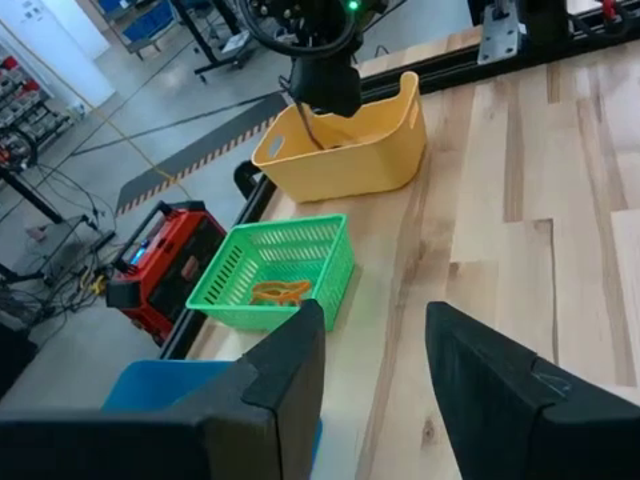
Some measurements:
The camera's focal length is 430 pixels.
How far off is the small orange slotted plastic basket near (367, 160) from the hand's fingertips in meters? Round it. approximately 0.37 metres
